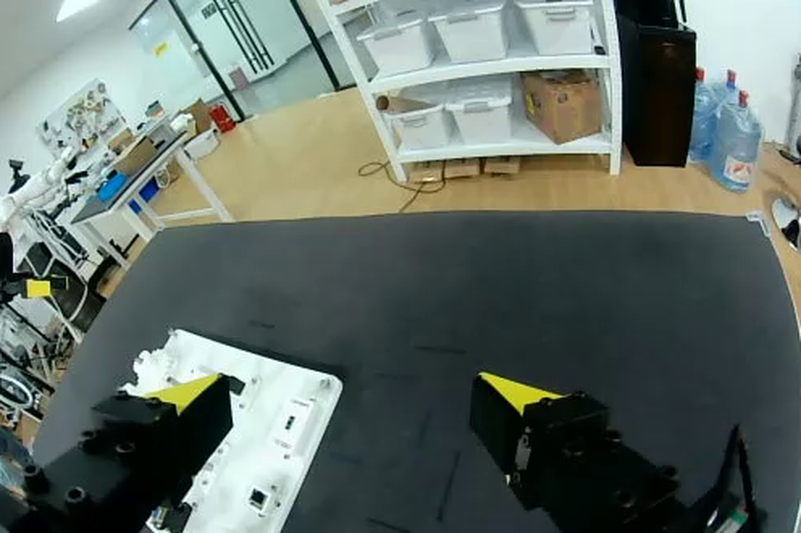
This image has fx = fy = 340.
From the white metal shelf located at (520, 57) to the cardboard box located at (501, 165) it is 20.3 inches.
